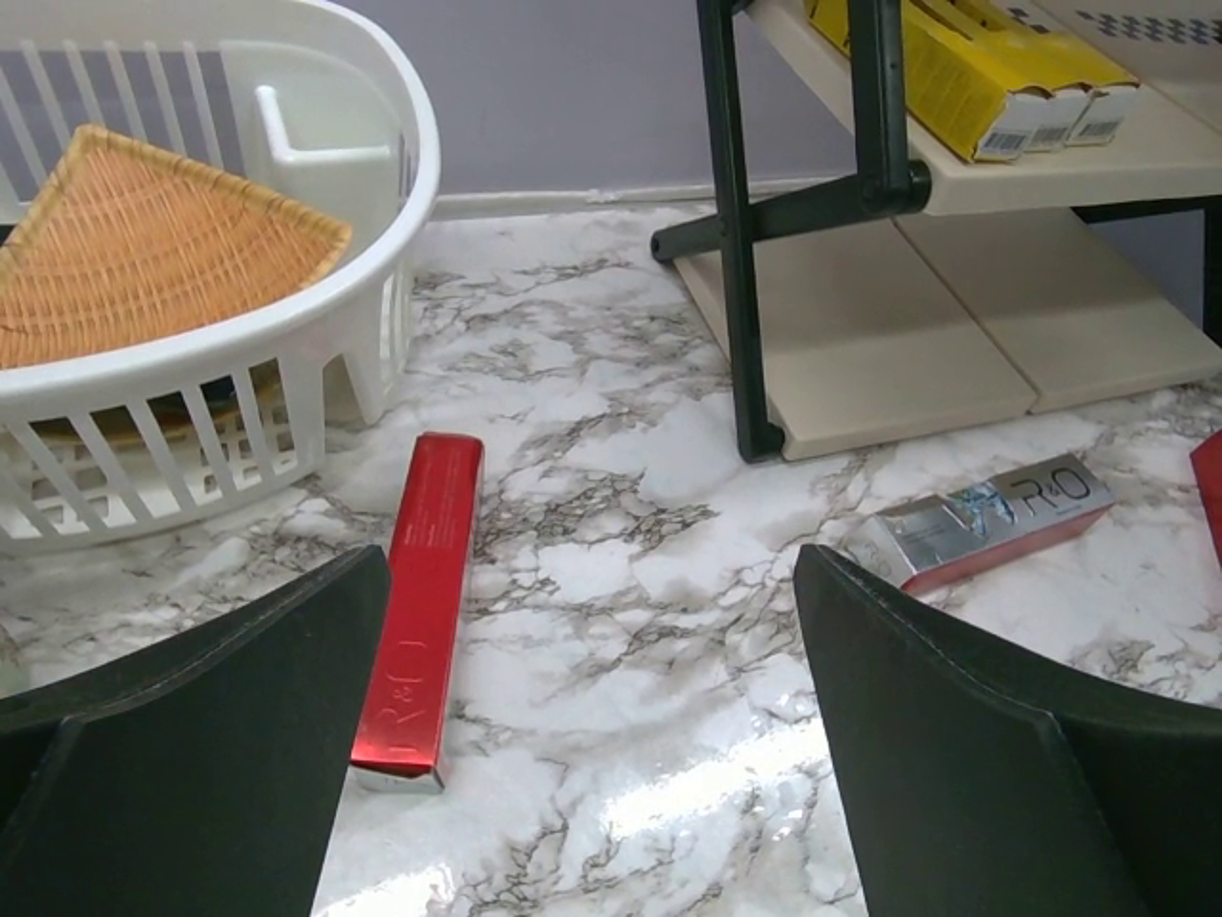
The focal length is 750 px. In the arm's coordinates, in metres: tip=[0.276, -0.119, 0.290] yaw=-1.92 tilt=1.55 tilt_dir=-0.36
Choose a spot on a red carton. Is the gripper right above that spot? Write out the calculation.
Red carton: pixel (422, 602)
Going straight down, the gripper lands at: (507, 853)
Offset right in the image ≈ -0.054 m
Offset up in the image ≈ 0.104 m
Image right, in the arm's axes = (cos(yaw), sin(yaw)) = (cos(-1.92), sin(-1.92)) = (-0.342, -0.940)
Image up, in the arm's axes = (-sin(yaw), cos(yaw)) = (0.940, -0.342)
Move = offset right * image right + offset up * image up = -0.054 * (-0.342, -0.940) + 0.104 * (0.940, -0.342) = (0.116, 0.015) m
New position = tip + move = (0.276, -0.119) + (0.116, 0.015) = (0.392, -0.104) m
Length of the move = sqrt(0.116^2 + 0.015^2) = 0.117 m
Lined up (within 0.02 m)? 0.117 >= 0.02, so no
